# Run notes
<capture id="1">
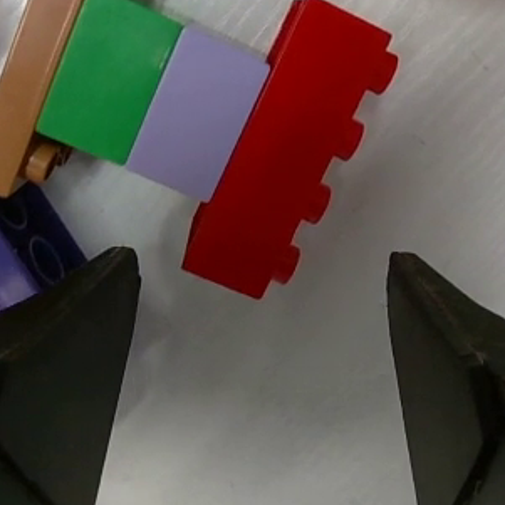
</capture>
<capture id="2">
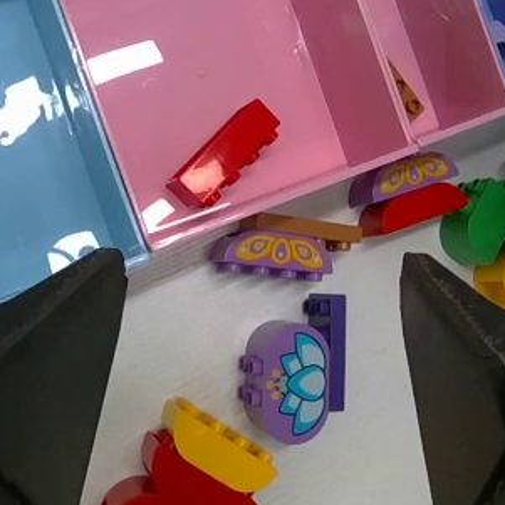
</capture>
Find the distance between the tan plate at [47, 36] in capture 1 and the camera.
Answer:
About 128mm from the camera.
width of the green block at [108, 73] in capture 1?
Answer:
I'd estimate 19mm.
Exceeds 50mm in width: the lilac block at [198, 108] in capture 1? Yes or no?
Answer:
No.
